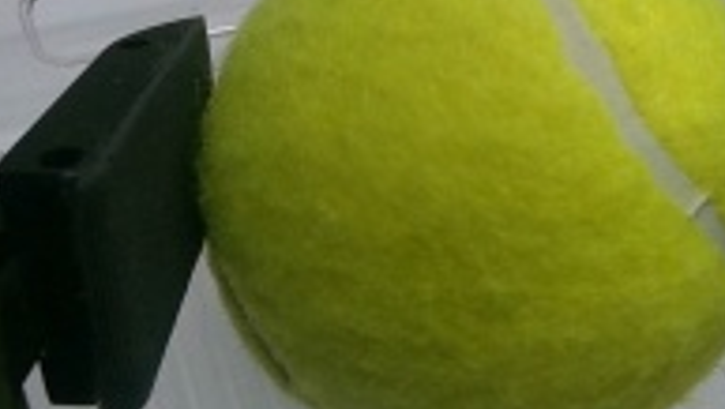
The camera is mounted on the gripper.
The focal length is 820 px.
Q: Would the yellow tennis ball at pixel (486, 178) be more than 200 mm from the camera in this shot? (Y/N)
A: N.
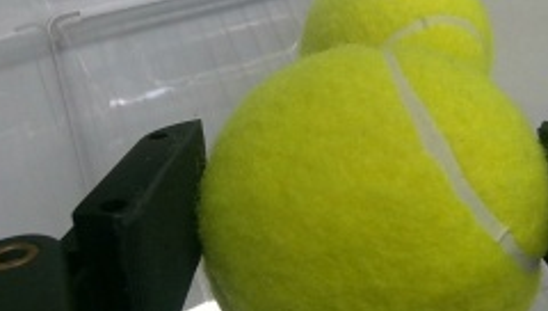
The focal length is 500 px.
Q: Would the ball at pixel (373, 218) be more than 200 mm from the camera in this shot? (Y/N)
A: N.
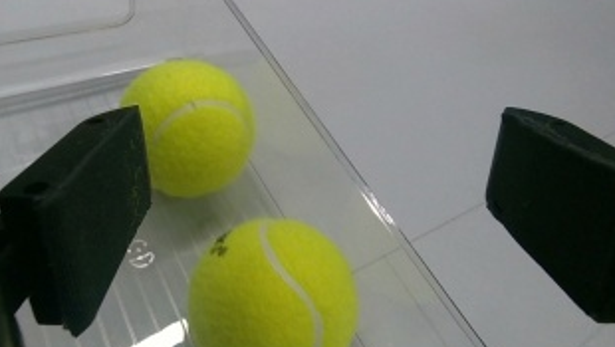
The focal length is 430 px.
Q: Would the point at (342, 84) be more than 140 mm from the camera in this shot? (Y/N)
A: Y.
